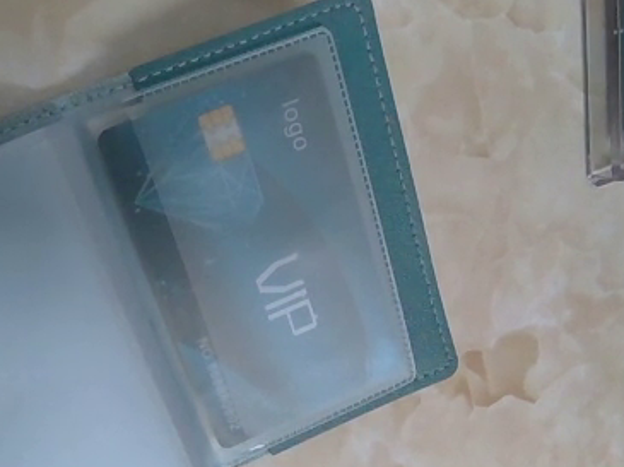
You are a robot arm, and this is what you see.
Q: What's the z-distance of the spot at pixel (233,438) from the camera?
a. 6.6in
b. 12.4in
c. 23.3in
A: a.
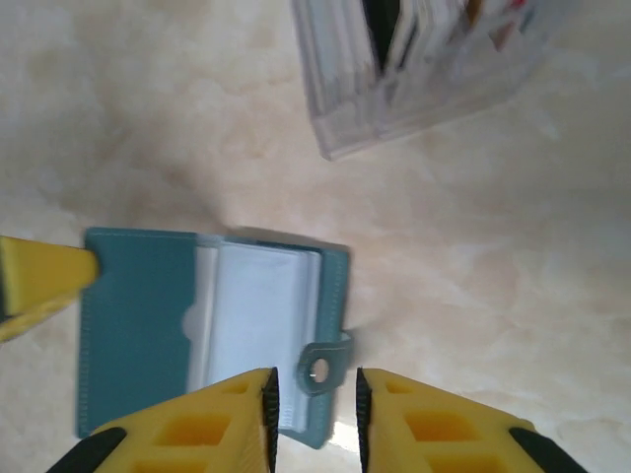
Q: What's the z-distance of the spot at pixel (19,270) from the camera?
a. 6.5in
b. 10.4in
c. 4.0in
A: a.
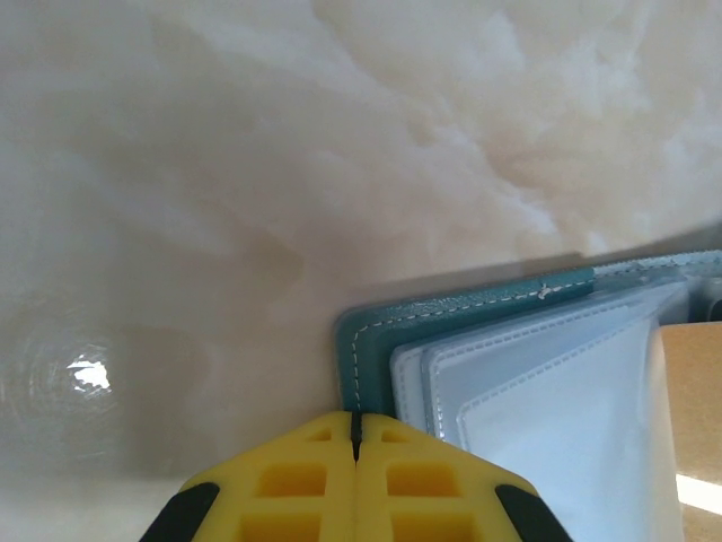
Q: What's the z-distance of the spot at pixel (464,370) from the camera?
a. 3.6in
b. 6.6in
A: a.
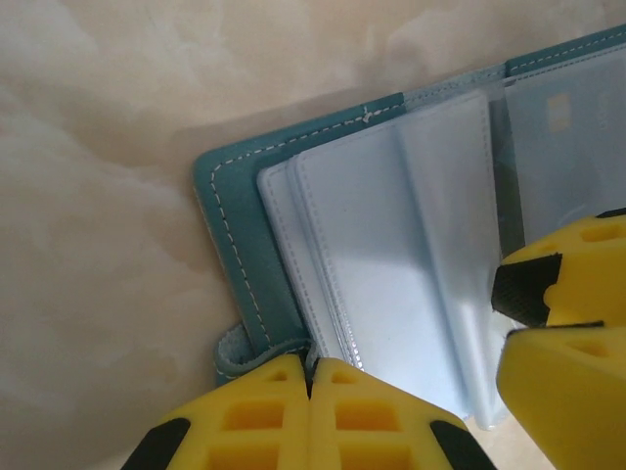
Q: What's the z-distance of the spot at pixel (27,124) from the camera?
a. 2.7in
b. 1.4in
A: a.
